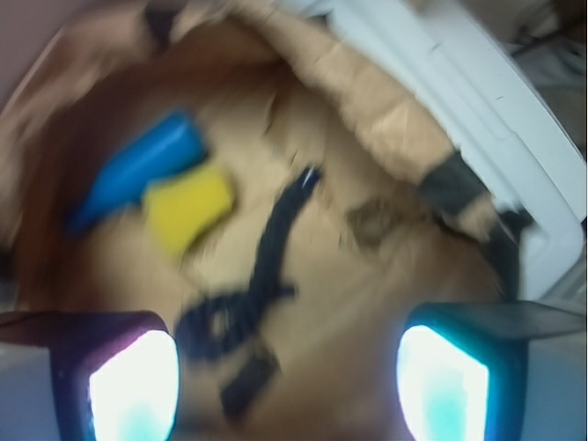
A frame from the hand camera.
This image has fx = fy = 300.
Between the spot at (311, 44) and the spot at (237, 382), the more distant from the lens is the spot at (237, 382).
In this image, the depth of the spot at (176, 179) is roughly 0.203 m.
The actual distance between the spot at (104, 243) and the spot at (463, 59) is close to 0.296 m.
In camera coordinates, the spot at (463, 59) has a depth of 0.205 m.
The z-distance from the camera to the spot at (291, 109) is 0.213 m.
